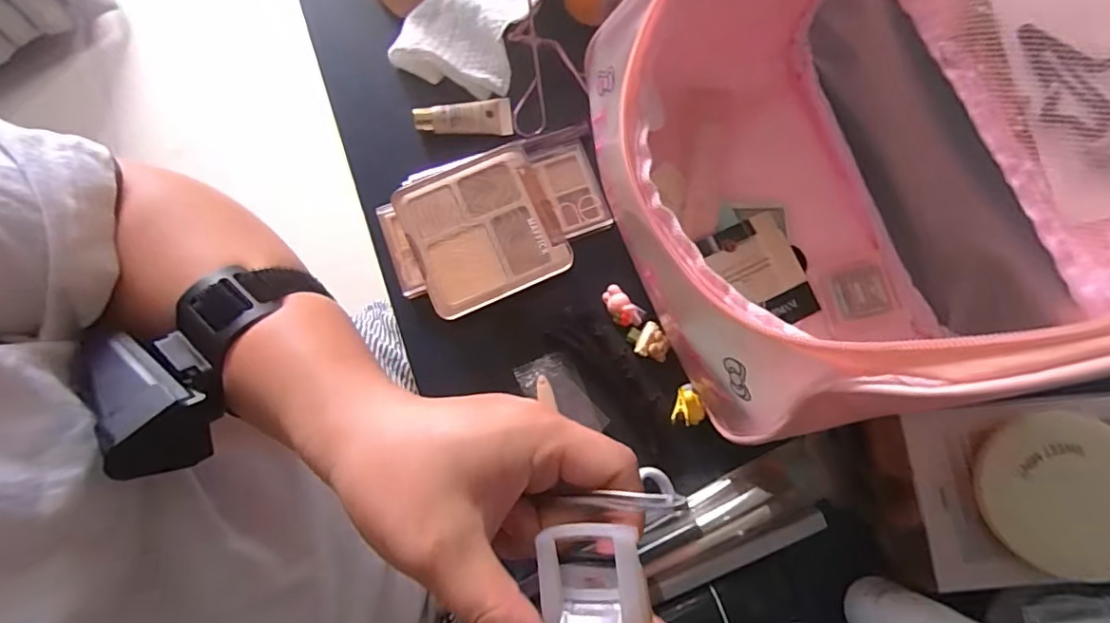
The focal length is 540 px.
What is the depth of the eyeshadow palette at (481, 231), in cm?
30.7
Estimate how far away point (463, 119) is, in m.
0.33
